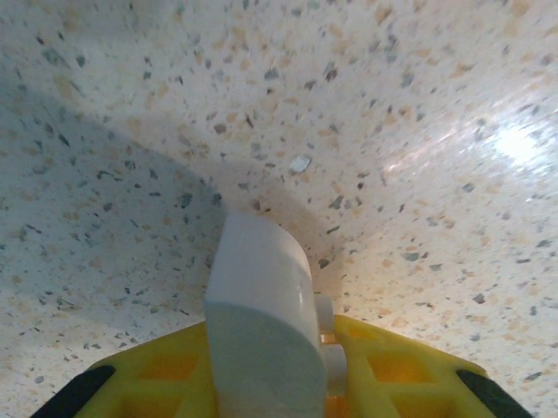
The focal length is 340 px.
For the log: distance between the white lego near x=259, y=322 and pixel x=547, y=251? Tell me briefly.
8.0cm
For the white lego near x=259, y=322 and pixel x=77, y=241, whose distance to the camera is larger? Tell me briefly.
Pixel x=77, y=241, by depth.
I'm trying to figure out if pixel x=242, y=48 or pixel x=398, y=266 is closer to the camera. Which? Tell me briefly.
Pixel x=242, y=48 sits closer.
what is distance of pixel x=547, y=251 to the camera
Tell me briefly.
Approximately 8.7cm.
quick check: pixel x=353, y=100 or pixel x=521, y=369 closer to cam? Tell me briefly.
It's pixel x=353, y=100.
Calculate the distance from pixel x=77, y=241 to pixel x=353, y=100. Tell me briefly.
approx 8.1cm
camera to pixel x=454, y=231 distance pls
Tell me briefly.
About 8.6cm from the camera.
